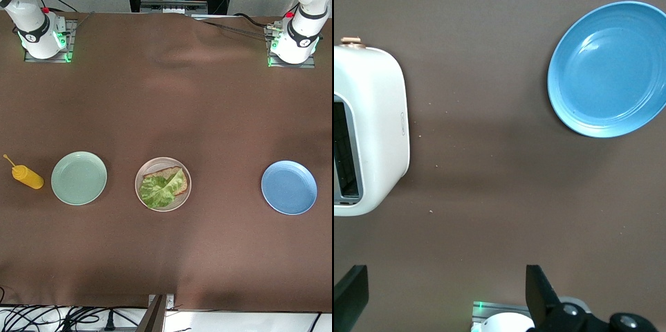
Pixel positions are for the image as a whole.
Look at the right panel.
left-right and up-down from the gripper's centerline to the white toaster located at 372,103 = left 4 inches, then up 5 inches
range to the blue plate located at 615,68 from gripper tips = 17 inches
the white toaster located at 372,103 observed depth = 13 inches
